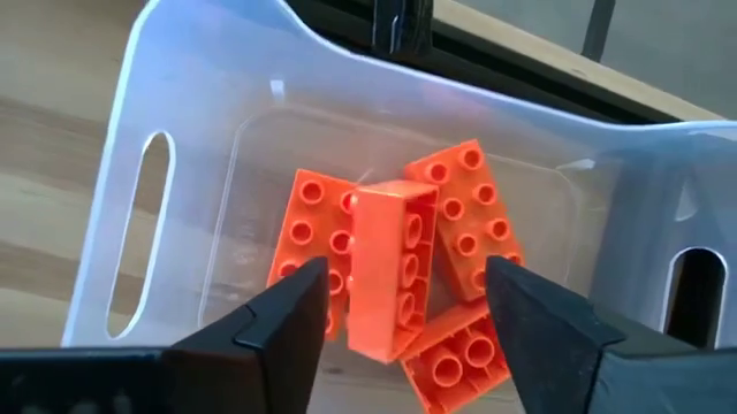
Distance from the fingertips to the small orange block at <454, 362>: 0.067 meters.
